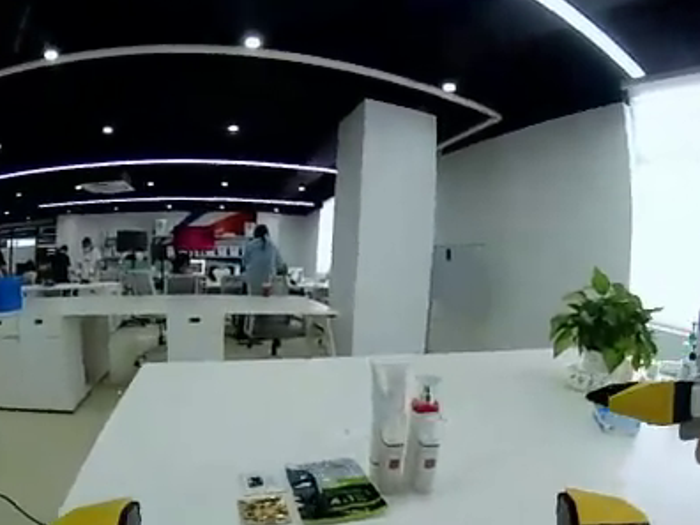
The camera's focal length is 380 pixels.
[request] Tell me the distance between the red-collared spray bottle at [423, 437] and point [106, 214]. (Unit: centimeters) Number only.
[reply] 653.7
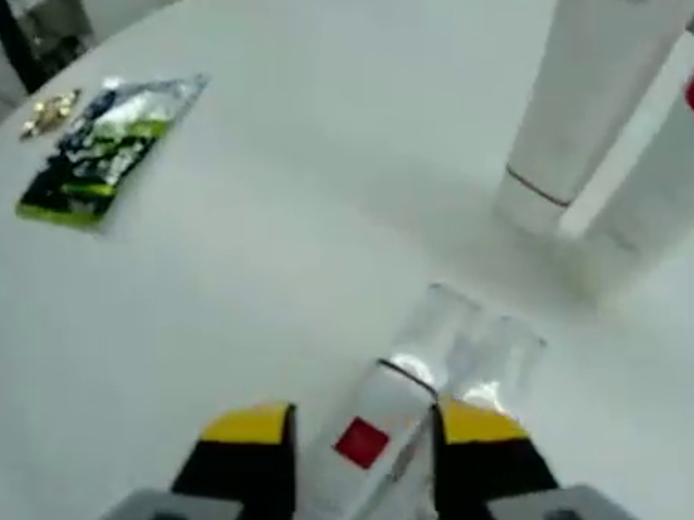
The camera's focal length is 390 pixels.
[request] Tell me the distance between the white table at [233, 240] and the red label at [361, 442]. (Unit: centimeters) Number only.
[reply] 12.2
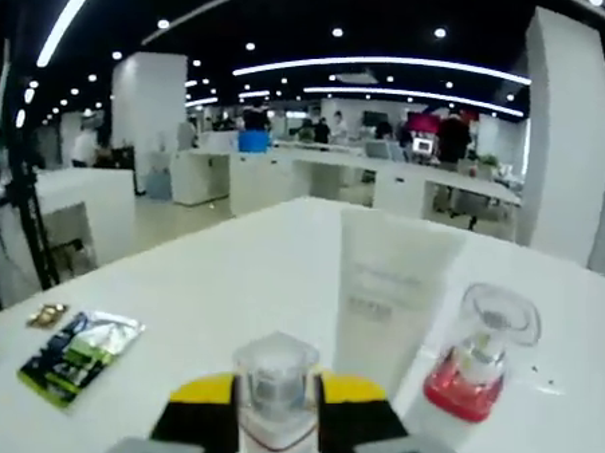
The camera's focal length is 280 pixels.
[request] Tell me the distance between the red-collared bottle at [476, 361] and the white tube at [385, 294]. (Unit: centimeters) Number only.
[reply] 5.2
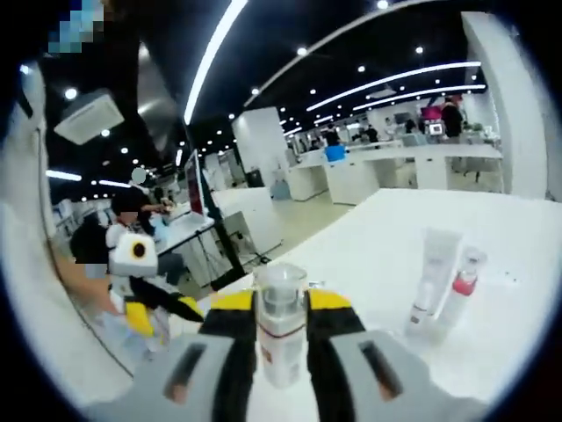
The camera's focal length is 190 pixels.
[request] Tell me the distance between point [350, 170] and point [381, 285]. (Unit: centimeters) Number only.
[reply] 246.1
